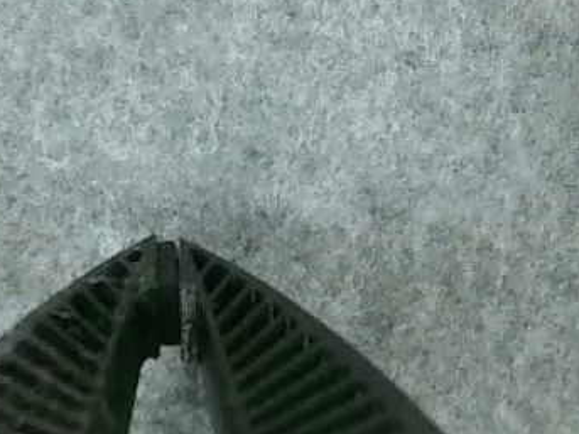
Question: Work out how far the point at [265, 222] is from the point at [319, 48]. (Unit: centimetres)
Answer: 3.5

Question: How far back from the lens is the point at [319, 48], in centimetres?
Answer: 14.5

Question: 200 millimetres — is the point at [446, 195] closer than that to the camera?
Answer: Yes.

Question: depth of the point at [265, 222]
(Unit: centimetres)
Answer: 14.5

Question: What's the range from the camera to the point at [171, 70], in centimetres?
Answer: 14.1

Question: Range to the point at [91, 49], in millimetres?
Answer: 139

